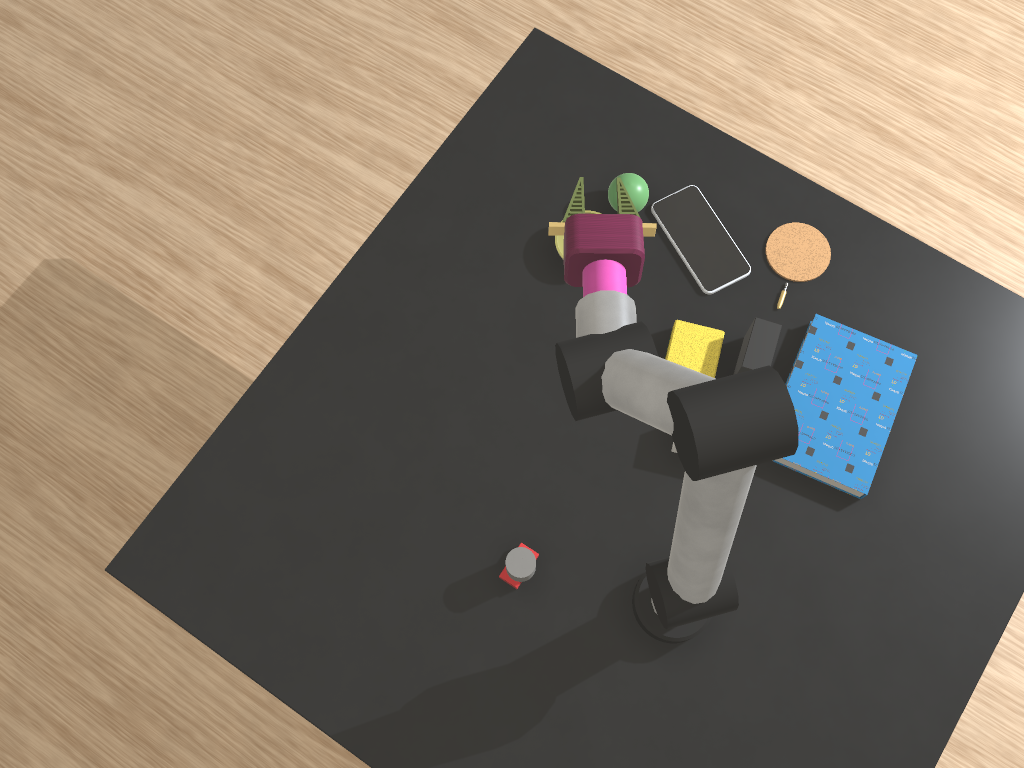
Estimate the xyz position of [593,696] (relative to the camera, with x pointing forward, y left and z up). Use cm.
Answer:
(122.9, -9.8, -37.5)

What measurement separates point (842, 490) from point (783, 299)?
268 mm

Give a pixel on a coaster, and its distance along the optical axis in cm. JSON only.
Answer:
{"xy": [798, 252], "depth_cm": 141.1}

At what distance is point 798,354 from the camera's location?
1.367 meters

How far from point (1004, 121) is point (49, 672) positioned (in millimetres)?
2334

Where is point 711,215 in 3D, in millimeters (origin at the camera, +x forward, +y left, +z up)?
(1426, -278, 235)

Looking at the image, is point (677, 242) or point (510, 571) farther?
point (677, 242)

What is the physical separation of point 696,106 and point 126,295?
4.382 feet

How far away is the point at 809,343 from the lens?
4.410 feet

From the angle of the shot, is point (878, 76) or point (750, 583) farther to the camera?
point (878, 76)

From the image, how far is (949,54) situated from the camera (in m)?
2.382

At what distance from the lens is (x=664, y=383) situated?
2.722 ft

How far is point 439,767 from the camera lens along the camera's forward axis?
120.5 cm

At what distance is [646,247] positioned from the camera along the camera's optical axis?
1.420 m

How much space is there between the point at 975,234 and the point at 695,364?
1.223m

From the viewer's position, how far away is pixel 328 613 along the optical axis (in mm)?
1263

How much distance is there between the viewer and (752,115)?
2334mm

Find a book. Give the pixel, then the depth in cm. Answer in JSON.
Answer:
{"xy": [844, 403], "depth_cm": 131.7}

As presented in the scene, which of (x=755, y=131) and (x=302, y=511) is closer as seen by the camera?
(x=302, y=511)
